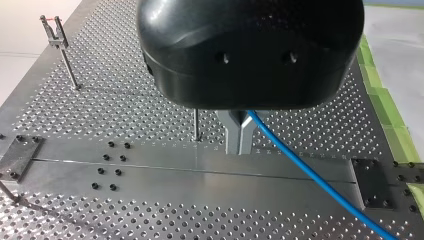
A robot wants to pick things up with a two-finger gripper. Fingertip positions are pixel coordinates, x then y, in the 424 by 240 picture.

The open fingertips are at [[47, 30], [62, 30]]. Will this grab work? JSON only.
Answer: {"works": false, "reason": "too_narrow"}

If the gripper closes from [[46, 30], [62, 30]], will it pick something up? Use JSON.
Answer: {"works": false, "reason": "too_narrow"}

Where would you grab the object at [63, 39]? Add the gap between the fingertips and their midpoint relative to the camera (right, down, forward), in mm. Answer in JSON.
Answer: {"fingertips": [[41, 29], [67, 31]], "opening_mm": 49, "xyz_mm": [-300, -181, 573]}

